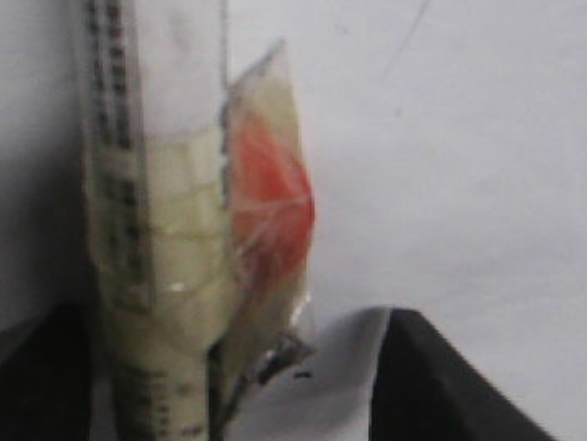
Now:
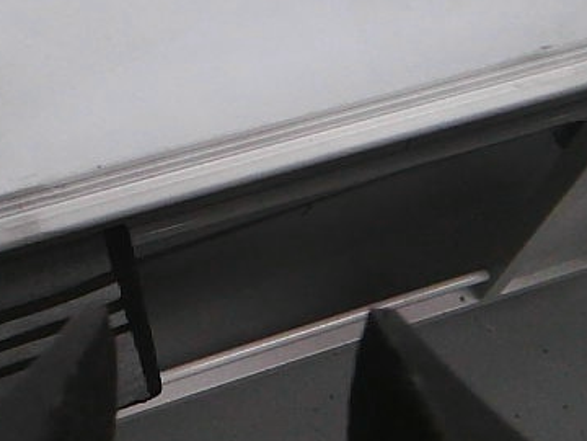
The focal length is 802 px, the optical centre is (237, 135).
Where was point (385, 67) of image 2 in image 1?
out of view
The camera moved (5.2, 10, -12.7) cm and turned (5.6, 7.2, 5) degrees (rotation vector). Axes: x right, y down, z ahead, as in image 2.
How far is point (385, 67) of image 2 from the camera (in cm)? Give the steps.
Same point in image 1: out of view, so can't triangulate
Estimated depth ≈ 29.7 cm
